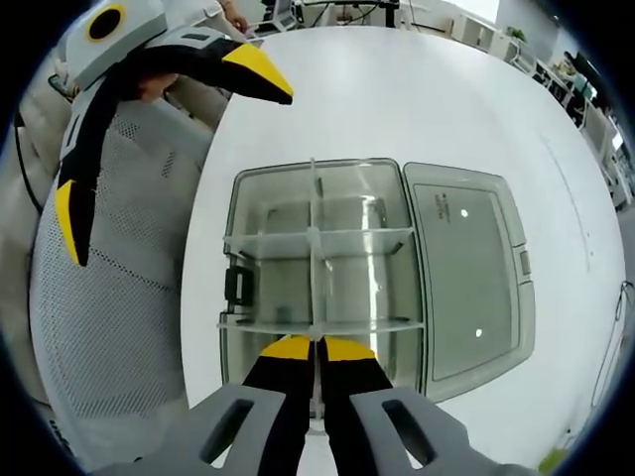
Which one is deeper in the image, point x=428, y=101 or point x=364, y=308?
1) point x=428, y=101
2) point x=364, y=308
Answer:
1) point x=428, y=101
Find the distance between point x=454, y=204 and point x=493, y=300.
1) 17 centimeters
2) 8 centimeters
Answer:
2) 8 centimeters
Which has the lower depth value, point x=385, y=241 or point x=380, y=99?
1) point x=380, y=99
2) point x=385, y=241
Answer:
2) point x=385, y=241
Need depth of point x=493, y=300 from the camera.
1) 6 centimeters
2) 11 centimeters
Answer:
2) 11 centimeters
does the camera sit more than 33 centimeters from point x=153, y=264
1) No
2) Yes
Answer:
1) No
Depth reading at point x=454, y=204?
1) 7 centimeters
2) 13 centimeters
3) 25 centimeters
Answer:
2) 13 centimeters
